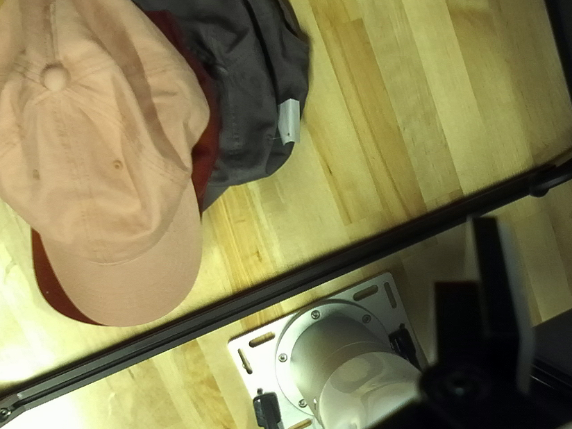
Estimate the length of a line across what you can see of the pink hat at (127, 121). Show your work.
True span ≈ 16.7 cm
Opposite edges: (10, 205), (195, 74)
Span in the image = sqrt((195 - 10)^2 + (205 - 74)^2) = 227 px
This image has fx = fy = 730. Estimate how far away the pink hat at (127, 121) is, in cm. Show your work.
Depth = focal length * true span / span in the image = 730 * 16.7 / 227 = 53.7 cm
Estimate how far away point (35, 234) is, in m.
0.621
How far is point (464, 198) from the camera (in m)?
0.777
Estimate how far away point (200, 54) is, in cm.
61.4
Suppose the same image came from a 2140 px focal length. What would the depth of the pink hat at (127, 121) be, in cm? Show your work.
Depth = focal length * true span / span in the image = 2140 * 16.7 / 227 = 157.4 cm
